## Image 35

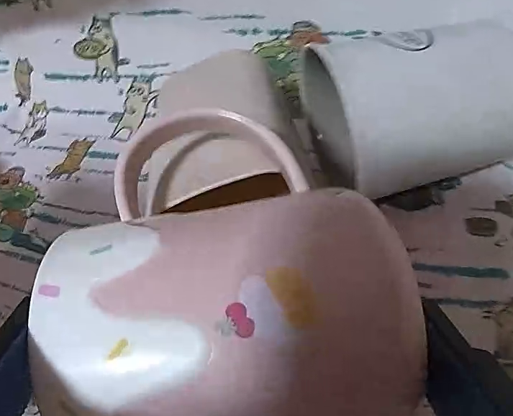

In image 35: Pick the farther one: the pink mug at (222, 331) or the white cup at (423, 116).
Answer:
I'd go with the white cup.
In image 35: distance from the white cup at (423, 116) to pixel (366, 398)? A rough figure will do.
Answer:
Approximately 13cm.
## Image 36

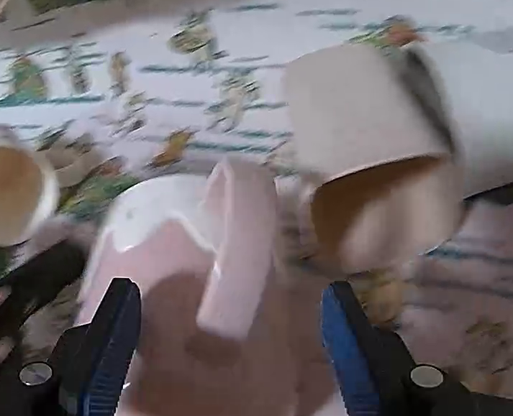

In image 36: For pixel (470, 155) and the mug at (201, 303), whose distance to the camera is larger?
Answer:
My answer is pixel (470, 155).
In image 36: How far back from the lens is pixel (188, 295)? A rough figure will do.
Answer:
12cm.
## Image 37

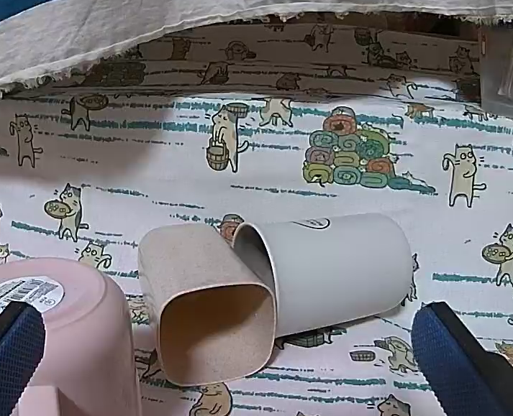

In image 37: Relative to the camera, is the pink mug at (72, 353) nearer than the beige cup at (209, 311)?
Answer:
Yes
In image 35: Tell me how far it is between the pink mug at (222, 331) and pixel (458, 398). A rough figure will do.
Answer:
About 5cm.
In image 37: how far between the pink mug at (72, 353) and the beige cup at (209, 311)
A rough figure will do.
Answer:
approx 16cm
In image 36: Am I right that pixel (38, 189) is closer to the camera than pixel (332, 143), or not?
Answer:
No
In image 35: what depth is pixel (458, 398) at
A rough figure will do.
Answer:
The depth is 8cm.
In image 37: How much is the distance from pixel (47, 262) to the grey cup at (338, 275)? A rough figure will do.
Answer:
Looks like 17cm.
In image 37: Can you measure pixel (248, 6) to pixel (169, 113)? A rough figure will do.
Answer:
12cm or so.
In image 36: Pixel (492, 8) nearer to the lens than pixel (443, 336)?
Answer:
No
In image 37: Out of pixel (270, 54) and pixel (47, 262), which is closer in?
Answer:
Looks like pixel (47, 262).
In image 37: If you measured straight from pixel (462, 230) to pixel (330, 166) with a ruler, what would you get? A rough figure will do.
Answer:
Just about 13cm.
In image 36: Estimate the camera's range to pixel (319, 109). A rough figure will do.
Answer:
Roughly 20cm from the viewpoint.
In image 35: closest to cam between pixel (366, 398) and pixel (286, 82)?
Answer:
Pixel (366, 398) sits closer.
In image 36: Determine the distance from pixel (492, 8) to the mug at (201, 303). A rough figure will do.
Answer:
About 23cm.
